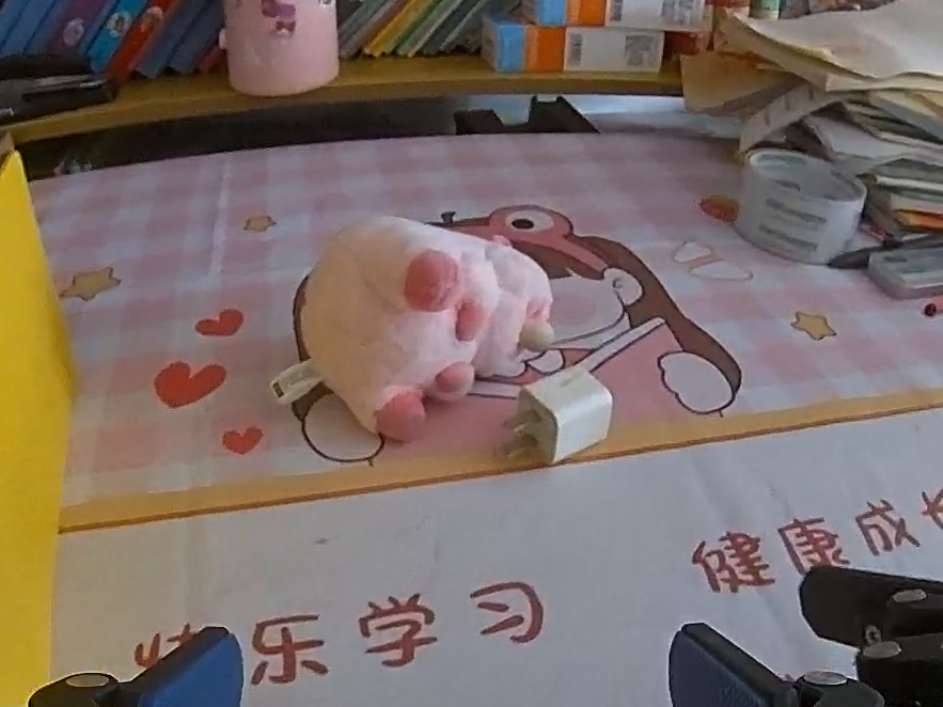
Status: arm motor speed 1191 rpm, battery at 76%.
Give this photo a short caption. Plush toy and charger on a cartoon desk mat
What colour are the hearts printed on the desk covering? The printed hearts are red.
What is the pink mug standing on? The pink mug is standing on a wooden shelf, in front of some books.
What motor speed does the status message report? The status message reports an arm motor speed of 1191 rpm.
How broad is the white charger plug near (563, 419)? Roughly is fine. Something like 3 centimeters.
From this vantage point, how far off is the desk mat near (455, 541)? Roughly is fine. It's 28 centimeters away.
Length of the white charger plug near (563, 419) (longest side)? Roughly is fine. I make the white charger plug near (563, 419) about 5 centimeters.
